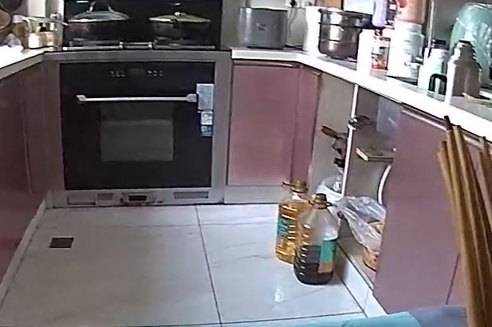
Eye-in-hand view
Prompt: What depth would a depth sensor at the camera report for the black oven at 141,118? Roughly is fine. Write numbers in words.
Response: Two hundred twenty-two centimetres.

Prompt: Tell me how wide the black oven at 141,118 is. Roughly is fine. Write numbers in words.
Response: Eighty centimetres.

